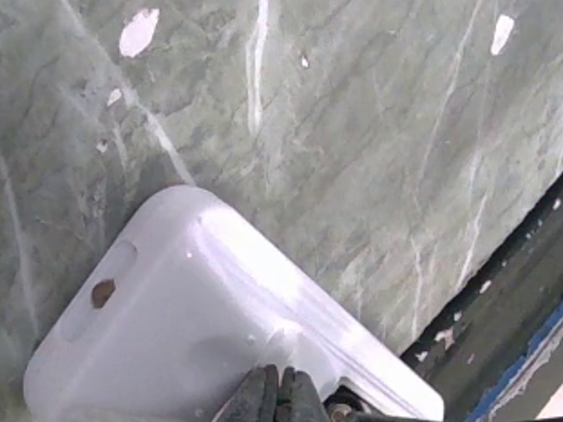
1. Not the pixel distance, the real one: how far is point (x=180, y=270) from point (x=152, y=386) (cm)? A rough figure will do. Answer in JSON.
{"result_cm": 2}
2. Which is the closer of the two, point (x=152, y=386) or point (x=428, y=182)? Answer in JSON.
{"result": "point (x=152, y=386)"}
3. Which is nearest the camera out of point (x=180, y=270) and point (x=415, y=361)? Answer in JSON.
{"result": "point (x=180, y=270)"}
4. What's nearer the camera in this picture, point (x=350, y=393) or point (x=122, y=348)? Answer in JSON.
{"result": "point (x=122, y=348)"}
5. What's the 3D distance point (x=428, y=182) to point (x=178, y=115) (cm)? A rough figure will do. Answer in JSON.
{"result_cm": 8}
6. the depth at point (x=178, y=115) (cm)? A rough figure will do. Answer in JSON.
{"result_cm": 14}
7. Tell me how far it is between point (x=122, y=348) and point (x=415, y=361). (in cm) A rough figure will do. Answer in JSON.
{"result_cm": 13}
